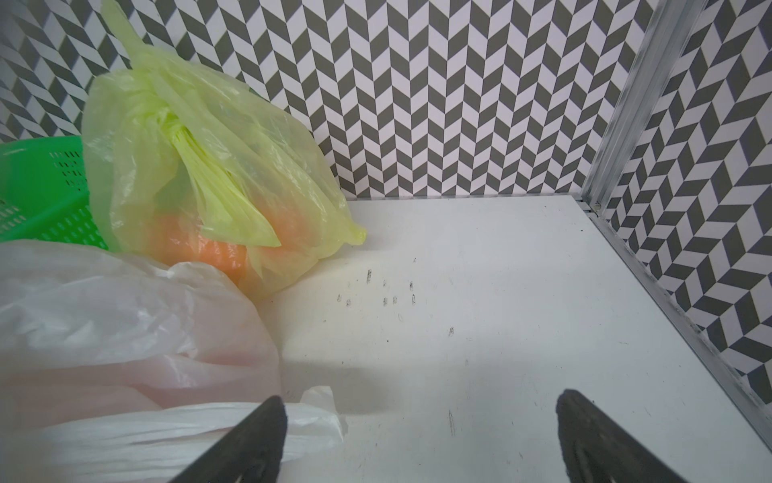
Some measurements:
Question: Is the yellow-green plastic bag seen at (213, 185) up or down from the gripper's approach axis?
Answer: up

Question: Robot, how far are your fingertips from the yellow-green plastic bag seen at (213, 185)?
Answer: about 20.9 centimeters

